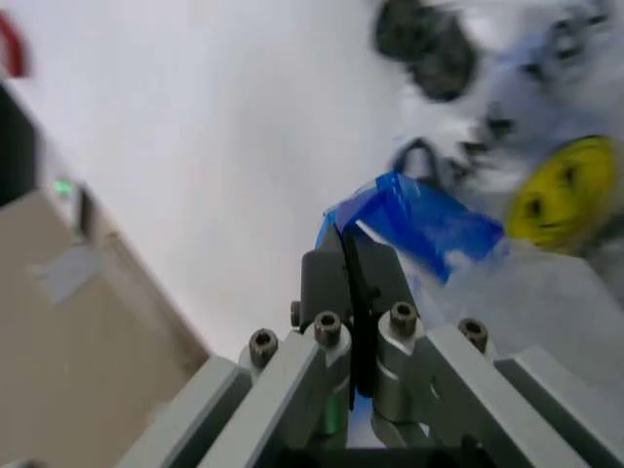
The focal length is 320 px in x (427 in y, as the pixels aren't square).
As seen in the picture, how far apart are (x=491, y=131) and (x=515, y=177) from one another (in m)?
0.046

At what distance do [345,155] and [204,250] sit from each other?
37.6 cm

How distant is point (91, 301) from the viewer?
1.783m

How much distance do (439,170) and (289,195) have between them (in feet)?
0.840

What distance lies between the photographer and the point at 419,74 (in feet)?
1.201

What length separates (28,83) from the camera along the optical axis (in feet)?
2.447

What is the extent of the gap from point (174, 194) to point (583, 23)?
0.672 metres

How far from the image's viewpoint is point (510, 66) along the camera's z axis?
0.327 meters

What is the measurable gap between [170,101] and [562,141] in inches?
23.45

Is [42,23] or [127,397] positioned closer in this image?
[42,23]

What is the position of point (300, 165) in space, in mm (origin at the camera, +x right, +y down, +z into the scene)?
(-14, -86, 518)

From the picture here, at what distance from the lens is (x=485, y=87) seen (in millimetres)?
342

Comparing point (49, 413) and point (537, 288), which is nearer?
point (537, 288)

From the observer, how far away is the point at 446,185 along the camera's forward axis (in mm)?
379

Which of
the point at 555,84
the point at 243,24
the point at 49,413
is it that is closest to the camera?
the point at 555,84

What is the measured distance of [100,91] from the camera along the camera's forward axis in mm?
654

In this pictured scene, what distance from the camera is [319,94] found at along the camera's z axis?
1.519 ft

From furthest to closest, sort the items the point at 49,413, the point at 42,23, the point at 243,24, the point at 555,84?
the point at 49,413, the point at 42,23, the point at 243,24, the point at 555,84

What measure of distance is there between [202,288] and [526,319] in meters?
0.633

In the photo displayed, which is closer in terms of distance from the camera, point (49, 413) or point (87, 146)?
point (87, 146)

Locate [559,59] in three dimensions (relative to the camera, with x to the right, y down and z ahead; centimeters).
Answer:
(24.7, -13.0, 30.9)

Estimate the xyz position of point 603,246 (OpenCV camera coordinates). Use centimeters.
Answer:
(30.5, 0.9, 32.5)

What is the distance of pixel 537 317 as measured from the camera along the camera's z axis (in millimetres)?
363
